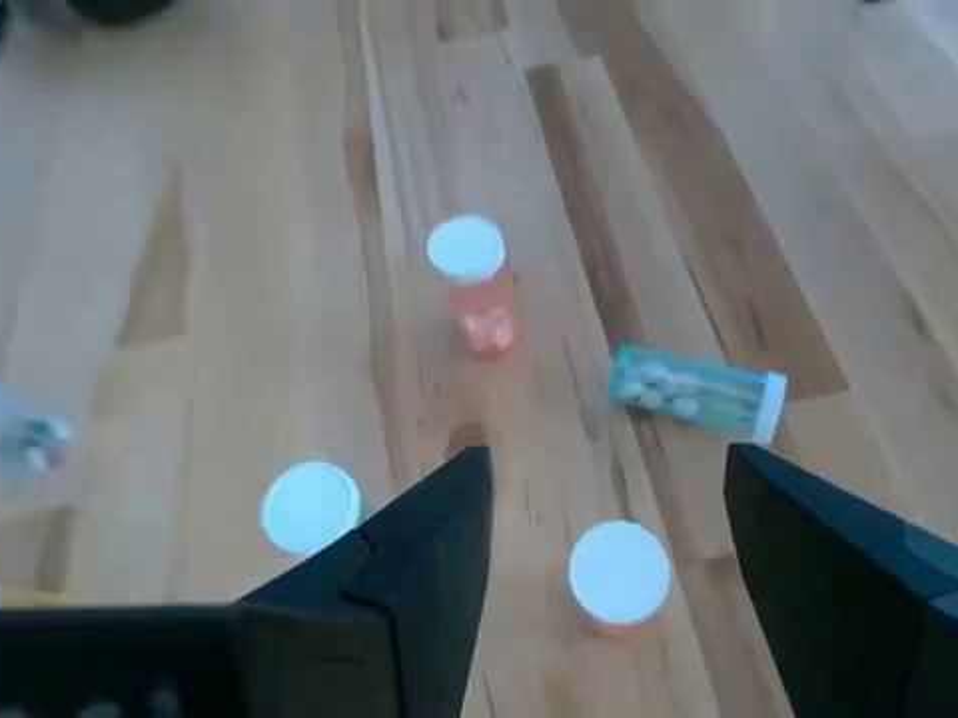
Q1. hand lined up w/ the round white cap @ 617,571 to within 2cm? Yes or no?
A1. No

Q2. how far left-right is the bottle @ 468,242 relative to the hand
(in centimetres)
A2. 4.3cm left

Q3. Estimate the camera's range to the round white cap @ 617,571. (in centimetres)
A3. 16.8cm

Q4. What is the depth gap between the gripper fingertips and the bottle @ 468,242, along the approach direction only? (in centimetres)
A4. 13.0cm

Q5. In the wrist camera, up or down from the end effector centerline, how far is the bottle @ 468,242? (in centimetres)
A5. 1.6cm up

